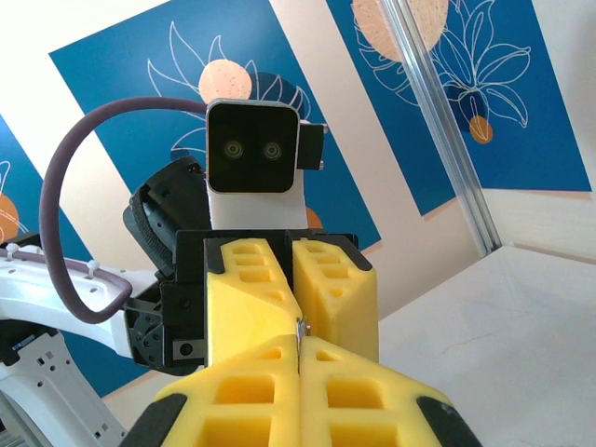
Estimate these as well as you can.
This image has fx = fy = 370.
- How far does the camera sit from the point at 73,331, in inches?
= 12.7
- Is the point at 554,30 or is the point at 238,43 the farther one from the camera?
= point at 238,43
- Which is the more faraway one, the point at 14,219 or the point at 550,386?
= point at 14,219
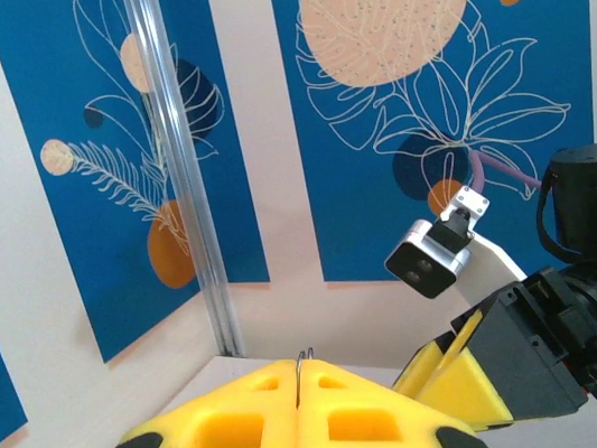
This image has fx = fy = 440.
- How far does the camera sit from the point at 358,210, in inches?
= 28.7
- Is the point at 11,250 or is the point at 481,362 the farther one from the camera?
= point at 11,250
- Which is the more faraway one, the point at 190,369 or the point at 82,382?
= point at 190,369
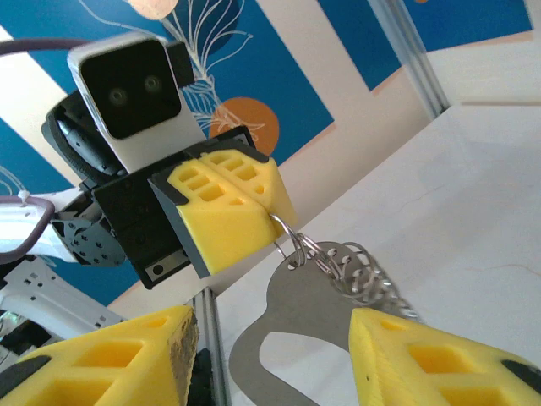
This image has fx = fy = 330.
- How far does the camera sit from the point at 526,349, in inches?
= 12.4
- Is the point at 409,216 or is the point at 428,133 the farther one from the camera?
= point at 428,133
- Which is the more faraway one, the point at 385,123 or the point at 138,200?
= point at 385,123
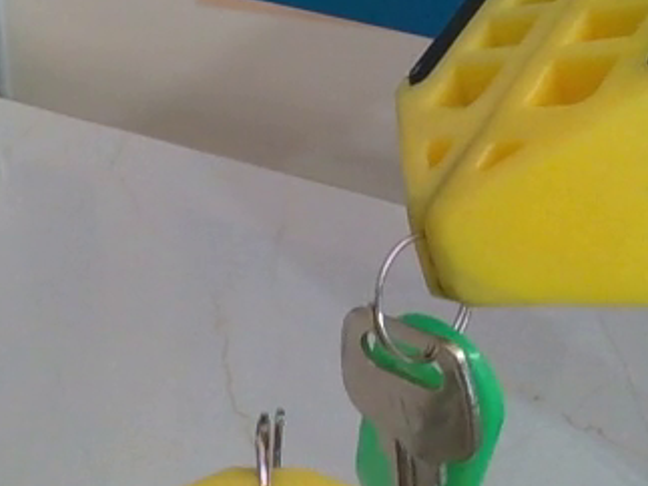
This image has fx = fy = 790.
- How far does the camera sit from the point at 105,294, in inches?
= 21.6
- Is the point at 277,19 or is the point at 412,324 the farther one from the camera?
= point at 277,19
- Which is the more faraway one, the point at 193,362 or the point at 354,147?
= point at 354,147
